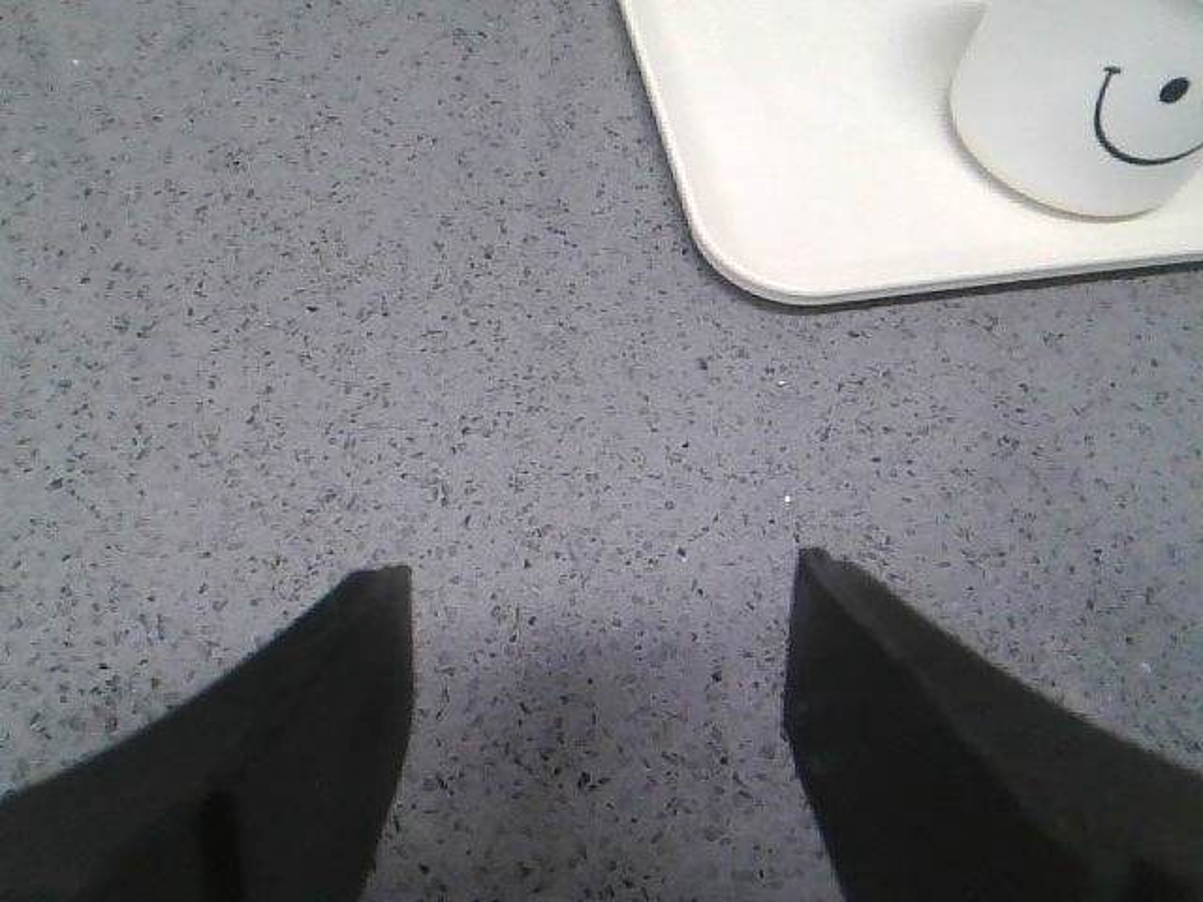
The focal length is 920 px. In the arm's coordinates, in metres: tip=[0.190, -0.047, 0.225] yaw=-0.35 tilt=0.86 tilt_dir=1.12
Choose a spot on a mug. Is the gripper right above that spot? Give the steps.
Mug: pixel (1081, 102)
Going straight down, the gripper lands at: (524, 782)
Offset right in the picture ≈ 0.154 m
Offset up in the picture ≈ 0.196 m
Picture right, in the arm's axes = (cos(yaw), sin(yaw)) = (cos(-0.35), sin(-0.35)) = (0.939, -0.343)
Picture up, in the arm's axes = (-sin(yaw), cos(yaw)) = (0.343, 0.939)
Move = offset right * picture right + offset up * picture up = 0.154 * (0.939, -0.343) + 0.196 * (0.343, 0.939) = (0.212, 0.131) m
New position = tip + move = (0.190, -0.047) + (0.212, 0.131) = (0.402, 0.084) m
Distance to move = sqrt(0.212^2 + 0.131^2) = 0.249 m
Lined up (within 0.02 m)? 0.249 >= 0.02, so no
